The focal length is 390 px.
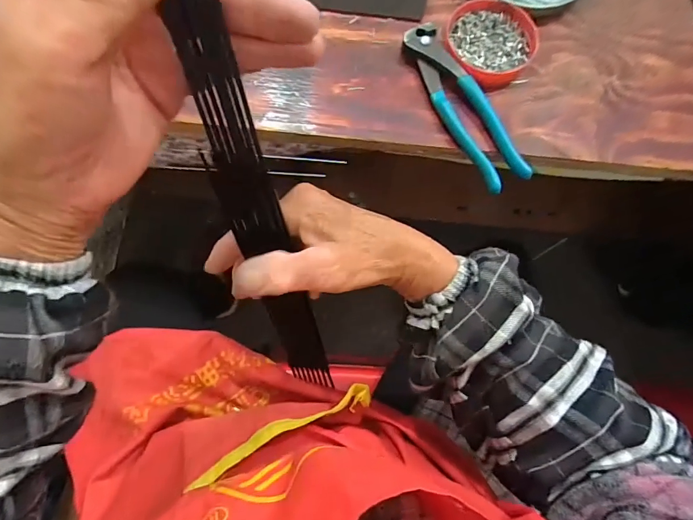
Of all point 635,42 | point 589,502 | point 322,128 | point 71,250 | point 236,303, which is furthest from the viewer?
point 236,303

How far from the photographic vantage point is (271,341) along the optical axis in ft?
1.951

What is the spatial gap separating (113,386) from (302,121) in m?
0.346

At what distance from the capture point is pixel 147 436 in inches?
15.79

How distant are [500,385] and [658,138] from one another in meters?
0.269

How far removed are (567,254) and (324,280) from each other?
47.91 inches

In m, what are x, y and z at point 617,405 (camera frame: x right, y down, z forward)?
(0.165, 0.089, 0.239)

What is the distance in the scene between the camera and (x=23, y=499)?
196mm

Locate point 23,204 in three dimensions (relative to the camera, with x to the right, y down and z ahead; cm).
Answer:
(-12.4, -2.1, 15.0)

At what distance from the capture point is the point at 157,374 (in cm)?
44.1

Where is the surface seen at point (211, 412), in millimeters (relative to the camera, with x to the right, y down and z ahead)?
(-146, 165, 421)

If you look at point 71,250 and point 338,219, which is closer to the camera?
point 71,250

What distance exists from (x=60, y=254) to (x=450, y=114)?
0.293m

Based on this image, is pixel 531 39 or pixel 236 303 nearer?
pixel 531 39

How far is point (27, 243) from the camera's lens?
15.9 cm

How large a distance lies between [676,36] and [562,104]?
0.514 ft

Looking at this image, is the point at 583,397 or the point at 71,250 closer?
the point at 71,250

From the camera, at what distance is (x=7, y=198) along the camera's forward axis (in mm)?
146

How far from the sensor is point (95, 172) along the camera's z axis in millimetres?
159

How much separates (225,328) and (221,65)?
0.504 meters

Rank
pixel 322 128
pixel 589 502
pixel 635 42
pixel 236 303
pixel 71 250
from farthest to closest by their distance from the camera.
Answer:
pixel 236 303 > pixel 635 42 > pixel 322 128 > pixel 589 502 > pixel 71 250

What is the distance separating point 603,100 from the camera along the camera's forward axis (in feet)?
1.163

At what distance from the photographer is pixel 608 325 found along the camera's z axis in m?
1.158
